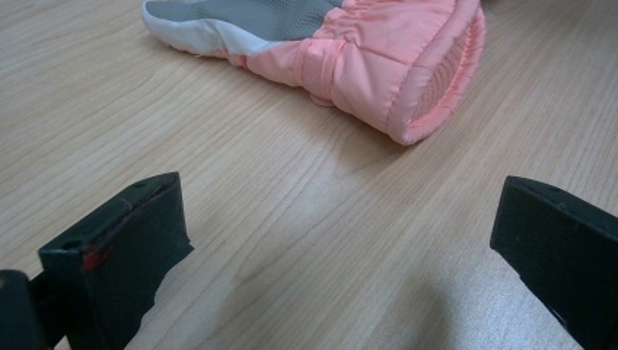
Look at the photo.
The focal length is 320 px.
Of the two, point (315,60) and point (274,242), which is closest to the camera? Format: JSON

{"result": "point (274,242)"}

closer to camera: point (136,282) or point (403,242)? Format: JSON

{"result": "point (136,282)"}

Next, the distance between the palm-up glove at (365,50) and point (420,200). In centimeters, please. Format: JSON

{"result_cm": 6.8}

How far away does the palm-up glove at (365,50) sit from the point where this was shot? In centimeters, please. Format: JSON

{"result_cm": 13.5}

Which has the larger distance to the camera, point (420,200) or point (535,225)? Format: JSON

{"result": "point (420,200)"}

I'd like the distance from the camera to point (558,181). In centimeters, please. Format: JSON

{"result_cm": 13.5}

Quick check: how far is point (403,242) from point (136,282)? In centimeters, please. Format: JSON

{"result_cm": 9.1}

